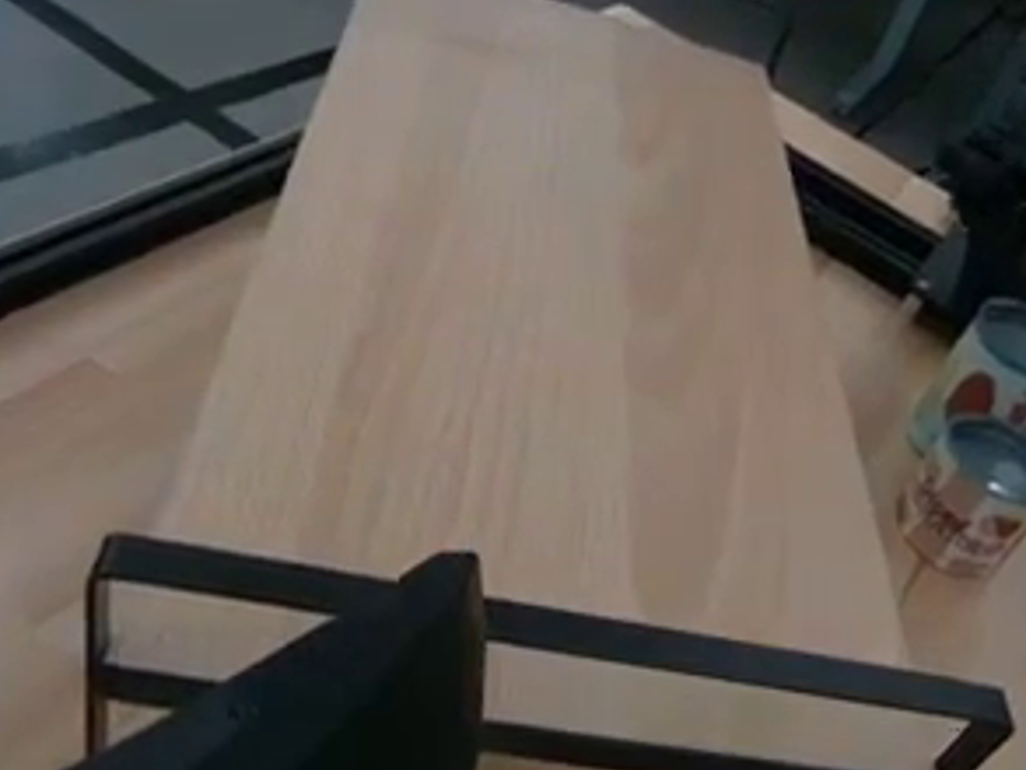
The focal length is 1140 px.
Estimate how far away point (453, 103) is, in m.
0.452
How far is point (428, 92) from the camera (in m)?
0.450
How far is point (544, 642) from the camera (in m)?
0.238
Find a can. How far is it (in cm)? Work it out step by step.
Position in the image: (978, 495)
Endpoints: (919, 556), (1025, 435)
Span in the image = sqrt((1025 - 919)**2 + (556 - 435)**2) = 161 px
True span ~ 8.1 cm
Distance from the camera = focal length * true span / span in the image = 1140 * 8.1 / 161 = 57.4 cm
